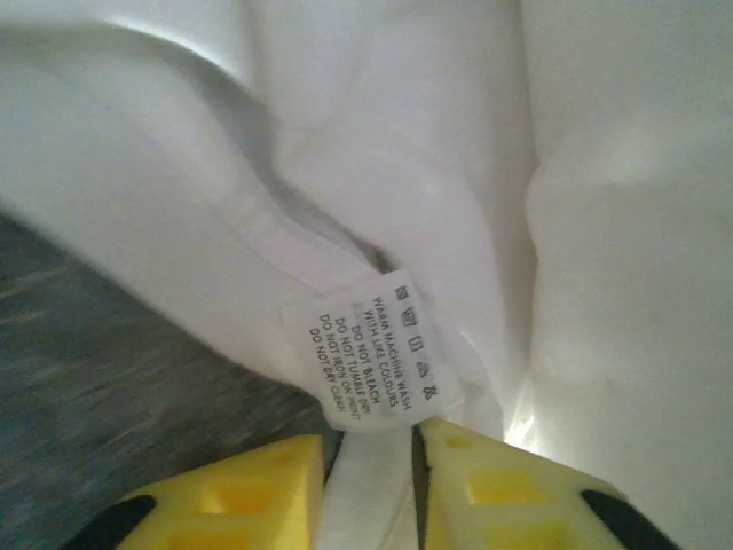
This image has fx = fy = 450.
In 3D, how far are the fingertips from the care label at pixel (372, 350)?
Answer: 19 mm
